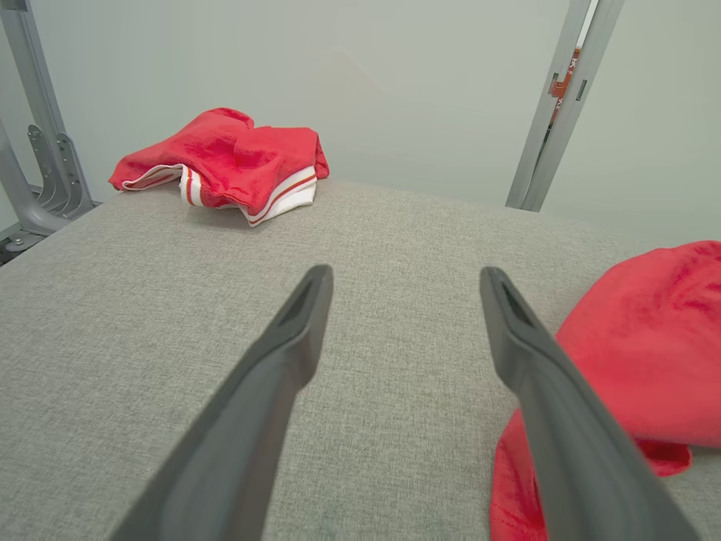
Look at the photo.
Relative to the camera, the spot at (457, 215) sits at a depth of 0.396 metres.
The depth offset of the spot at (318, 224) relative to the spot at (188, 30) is -0.310 metres.
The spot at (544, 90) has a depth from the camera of 0.602 metres.
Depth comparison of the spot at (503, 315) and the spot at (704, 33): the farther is the spot at (704, 33).
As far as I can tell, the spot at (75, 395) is 0.204 metres from the camera.
